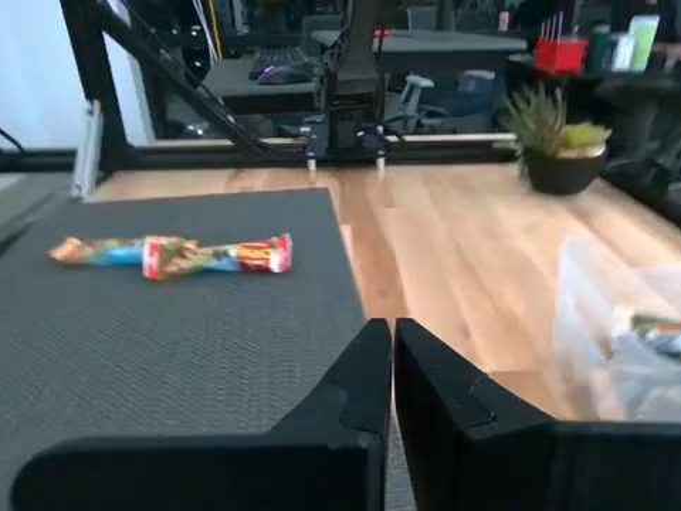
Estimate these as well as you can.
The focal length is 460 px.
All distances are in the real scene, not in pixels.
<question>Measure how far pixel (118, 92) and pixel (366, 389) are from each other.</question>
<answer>About 31.7 inches.</answer>
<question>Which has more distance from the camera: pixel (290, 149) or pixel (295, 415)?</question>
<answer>Pixel (290, 149) is the more distant one.</answer>
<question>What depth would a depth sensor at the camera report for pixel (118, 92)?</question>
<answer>28.7 inches.</answer>
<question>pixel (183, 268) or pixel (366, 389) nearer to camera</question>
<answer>Pixel (366, 389) is nearer the lens.</answer>
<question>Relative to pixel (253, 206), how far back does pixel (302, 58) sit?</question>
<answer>Roughly 25.7 inches farther from the camera.</answer>
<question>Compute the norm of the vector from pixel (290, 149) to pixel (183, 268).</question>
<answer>Looks like 15.6 inches.</answer>
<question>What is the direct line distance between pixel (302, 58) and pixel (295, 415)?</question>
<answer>They're about 51.5 inches apart.</answer>
